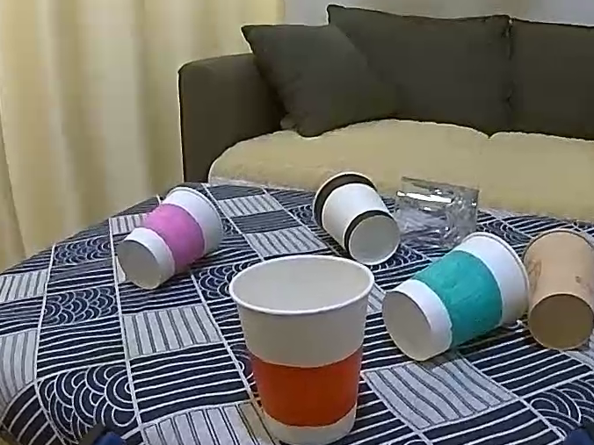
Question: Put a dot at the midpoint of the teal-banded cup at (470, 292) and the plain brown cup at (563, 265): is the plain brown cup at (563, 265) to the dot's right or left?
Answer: right

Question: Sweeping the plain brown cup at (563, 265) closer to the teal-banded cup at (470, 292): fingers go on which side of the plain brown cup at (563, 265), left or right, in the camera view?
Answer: right

